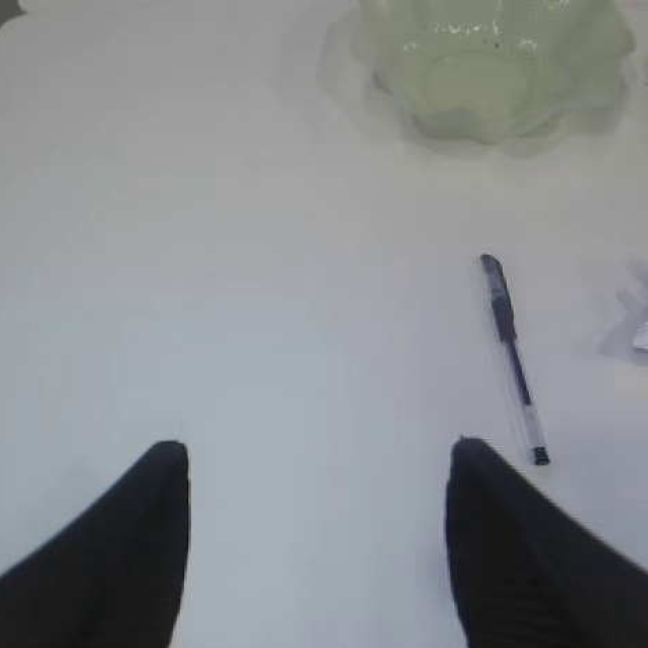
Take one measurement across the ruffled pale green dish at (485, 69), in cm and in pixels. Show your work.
Physical span ≈ 18.4 cm
Opposite edges: (375, 71), (619, 71)
Apparent span = 619 - 375 = 244 px
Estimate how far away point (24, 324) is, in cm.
46.7
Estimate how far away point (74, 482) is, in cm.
40.4
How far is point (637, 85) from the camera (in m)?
0.581
